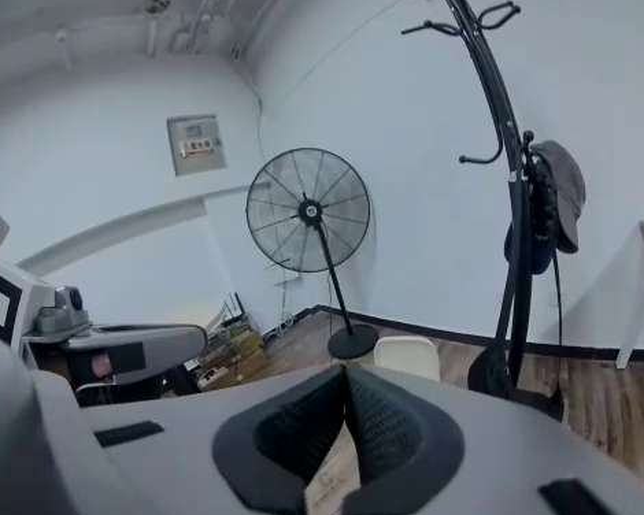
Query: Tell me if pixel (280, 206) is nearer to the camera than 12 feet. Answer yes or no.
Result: yes
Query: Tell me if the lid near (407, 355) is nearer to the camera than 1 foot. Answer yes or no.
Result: no
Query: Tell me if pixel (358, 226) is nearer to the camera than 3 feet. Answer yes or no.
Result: no
